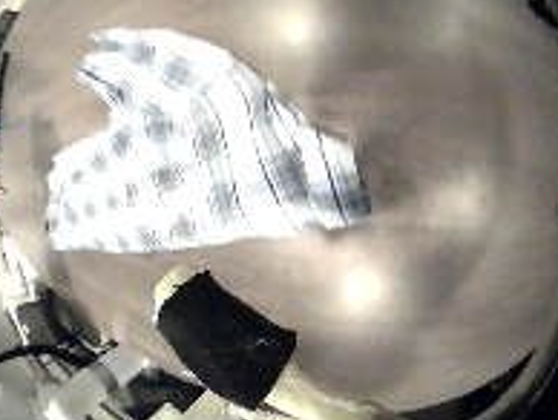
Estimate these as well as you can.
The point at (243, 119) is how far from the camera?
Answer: I'd estimate 181 mm.
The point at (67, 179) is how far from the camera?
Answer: I'd estimate 251 mm.
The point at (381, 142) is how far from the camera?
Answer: I'd estimate 194 mm.
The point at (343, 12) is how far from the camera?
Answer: I'd estimate 167 mm.
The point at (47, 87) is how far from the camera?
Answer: I'd estimate 258 mm.
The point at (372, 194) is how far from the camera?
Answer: I'd estimate 206 mm.
